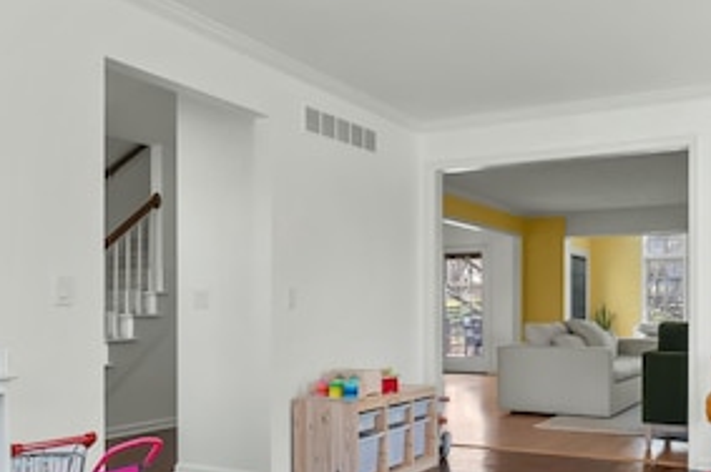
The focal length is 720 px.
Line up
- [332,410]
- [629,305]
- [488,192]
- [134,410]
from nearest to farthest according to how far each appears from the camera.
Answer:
[332,410], [134,410], [488,192], [629,305]

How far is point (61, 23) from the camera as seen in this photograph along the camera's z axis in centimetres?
349

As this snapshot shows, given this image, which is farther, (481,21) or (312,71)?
(312,71)

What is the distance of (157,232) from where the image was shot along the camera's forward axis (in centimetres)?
671

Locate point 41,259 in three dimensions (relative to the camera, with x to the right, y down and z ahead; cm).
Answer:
(-129, 12, 329)

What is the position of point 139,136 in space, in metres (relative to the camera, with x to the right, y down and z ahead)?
(-1.82, -0.83, 6.79)

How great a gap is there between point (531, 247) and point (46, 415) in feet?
31.8

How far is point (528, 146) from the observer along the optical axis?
18.1ft

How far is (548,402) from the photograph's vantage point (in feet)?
23.9

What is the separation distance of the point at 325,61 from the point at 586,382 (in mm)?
4326

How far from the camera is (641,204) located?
1034cm

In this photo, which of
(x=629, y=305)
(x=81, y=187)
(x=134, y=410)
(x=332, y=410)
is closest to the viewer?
(x=81, y=187)

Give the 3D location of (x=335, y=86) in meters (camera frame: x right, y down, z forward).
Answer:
(-0.10, -0.99, 5.07)

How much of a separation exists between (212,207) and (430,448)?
2214 millimetres

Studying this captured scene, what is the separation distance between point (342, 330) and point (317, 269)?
48 centimetres

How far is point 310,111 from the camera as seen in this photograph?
4.93 meters

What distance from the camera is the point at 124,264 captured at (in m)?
6.85

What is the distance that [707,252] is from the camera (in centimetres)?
467

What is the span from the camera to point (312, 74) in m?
4.86

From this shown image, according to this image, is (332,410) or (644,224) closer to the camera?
(332,410)

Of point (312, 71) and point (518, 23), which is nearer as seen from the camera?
point (518, 23)

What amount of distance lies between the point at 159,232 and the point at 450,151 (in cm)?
269

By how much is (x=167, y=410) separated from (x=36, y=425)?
3.88m
